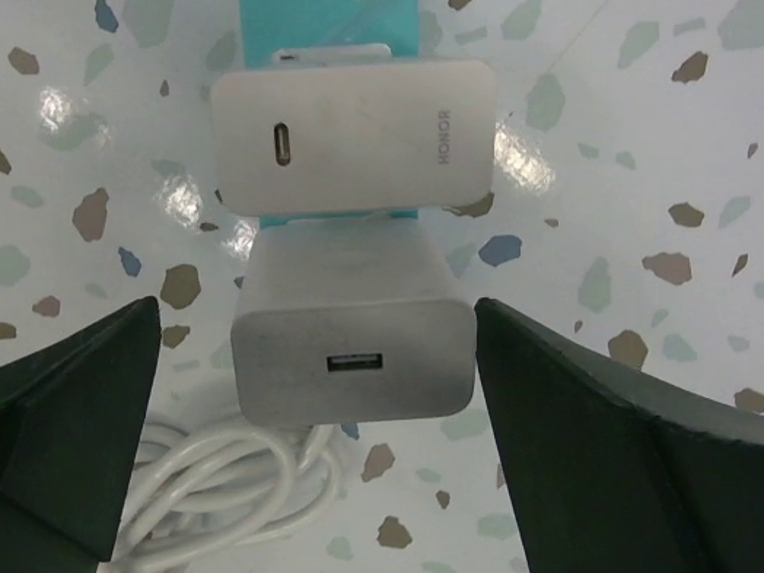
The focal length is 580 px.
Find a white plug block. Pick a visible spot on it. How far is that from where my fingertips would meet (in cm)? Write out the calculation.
Where the fingertips would meet: at (315, 312), depth ≈ 14.9 cm
White plug block: at (385, 136), depth ≈ 11.1 cm
Forward = object depth - fingertip depth = 11.1 - 14.9 = -3.8 cm
Right of the fingertips ≈ 1.4 cm
Down from the fingertips ≈ -3.9 cm
Total distance = sqrt(forward^2 + right^2 + down^2) = sqrt((-3.8)^2 + 1.4^2 + (-3.9)^2) = 5.6 cm
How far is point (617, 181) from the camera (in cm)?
20.4
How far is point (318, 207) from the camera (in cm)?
11.6
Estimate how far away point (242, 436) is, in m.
0.227
